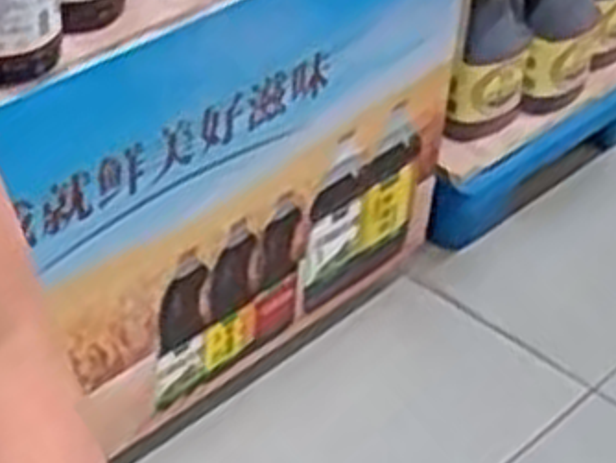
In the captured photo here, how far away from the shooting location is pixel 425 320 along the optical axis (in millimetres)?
1935

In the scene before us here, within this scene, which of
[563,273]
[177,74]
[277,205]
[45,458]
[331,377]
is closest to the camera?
[45,458]

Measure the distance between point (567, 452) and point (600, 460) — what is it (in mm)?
45

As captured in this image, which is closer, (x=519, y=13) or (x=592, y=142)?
(x=519, y=13)

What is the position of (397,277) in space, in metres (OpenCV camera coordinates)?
(0.125, 0.064, 1.973)

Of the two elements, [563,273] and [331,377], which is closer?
[331,377]

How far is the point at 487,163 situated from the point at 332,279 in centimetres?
35.3

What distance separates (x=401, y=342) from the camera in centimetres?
191.0

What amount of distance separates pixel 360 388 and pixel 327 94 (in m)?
0.46

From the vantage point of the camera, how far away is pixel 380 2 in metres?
1.60

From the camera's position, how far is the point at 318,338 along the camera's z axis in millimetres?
1932

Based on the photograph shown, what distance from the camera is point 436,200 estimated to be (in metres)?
1.95

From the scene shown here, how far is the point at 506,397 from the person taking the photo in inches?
71.61

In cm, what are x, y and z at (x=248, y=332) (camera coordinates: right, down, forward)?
(-7.2, 12.1, 170.0)

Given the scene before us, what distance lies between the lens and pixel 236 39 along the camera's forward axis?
4.781 feet

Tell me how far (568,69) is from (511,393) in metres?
0.52

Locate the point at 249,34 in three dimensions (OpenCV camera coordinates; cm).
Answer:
(-6.1, -20.7, 147.0)

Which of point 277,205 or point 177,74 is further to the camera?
point 277,205

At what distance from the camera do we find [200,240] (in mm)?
1529

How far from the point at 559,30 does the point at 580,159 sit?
0.804ft

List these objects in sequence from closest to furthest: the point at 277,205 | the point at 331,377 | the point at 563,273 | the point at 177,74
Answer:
the point at 177,74
the point at 277,205
the point at 331,377
the point at 563,273

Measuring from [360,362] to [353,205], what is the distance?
259mm

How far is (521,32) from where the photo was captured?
1934 millimetres
